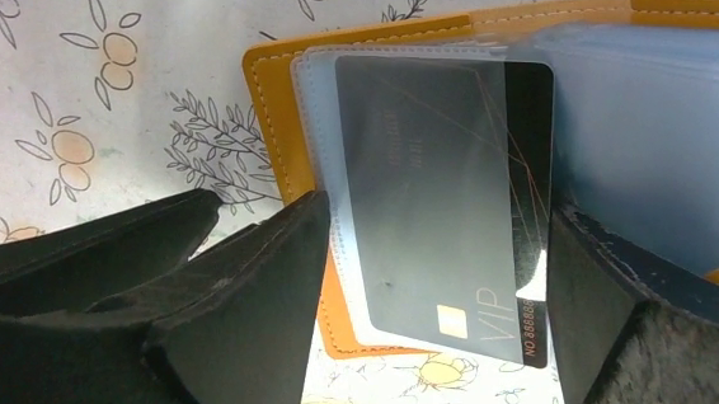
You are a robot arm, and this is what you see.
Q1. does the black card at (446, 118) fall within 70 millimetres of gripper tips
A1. Yes

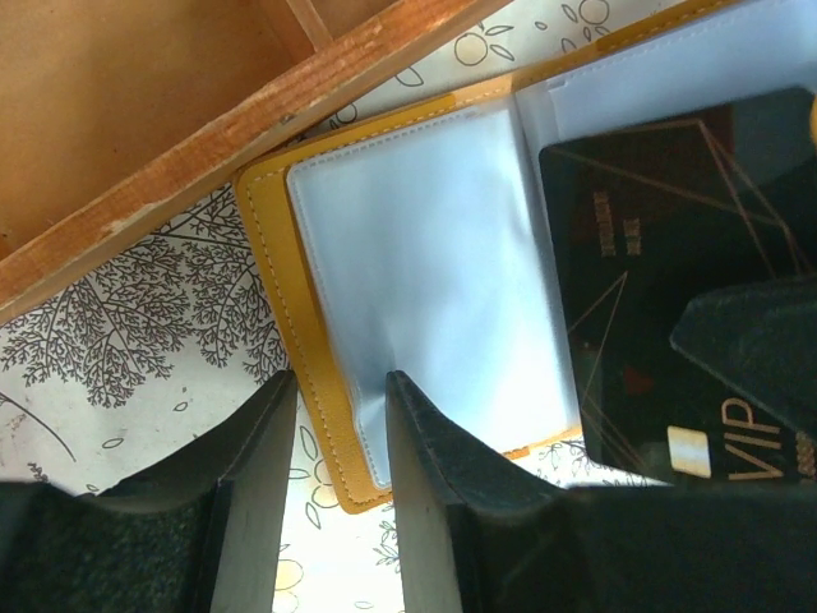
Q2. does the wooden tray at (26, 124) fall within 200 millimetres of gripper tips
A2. Yes

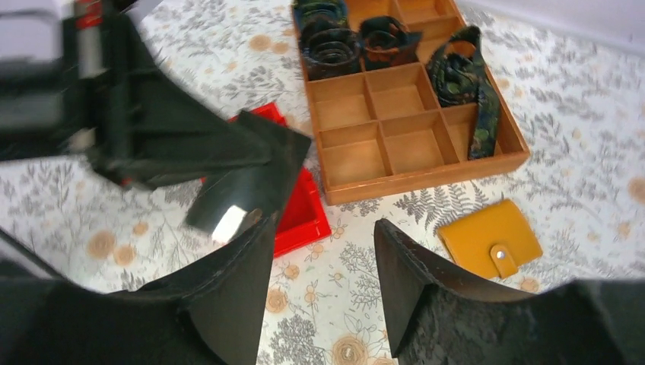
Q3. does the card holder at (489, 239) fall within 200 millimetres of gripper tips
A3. No

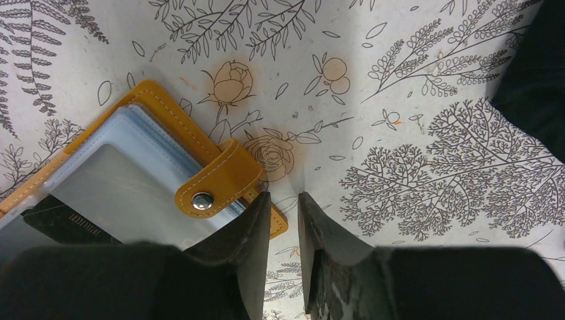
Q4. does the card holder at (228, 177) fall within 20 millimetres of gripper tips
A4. No

